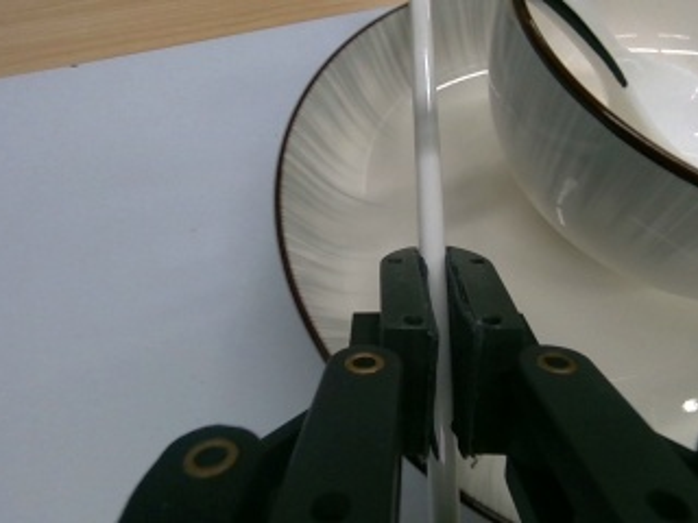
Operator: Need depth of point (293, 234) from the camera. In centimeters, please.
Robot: 11.8 centimeters
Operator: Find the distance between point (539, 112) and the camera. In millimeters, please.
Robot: 89 millimeters
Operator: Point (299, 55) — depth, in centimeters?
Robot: 19.0 centimeters
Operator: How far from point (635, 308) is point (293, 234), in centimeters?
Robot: 9.8 centimeters
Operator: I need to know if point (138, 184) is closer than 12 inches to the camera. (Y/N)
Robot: Y
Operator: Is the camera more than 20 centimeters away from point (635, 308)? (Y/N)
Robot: N
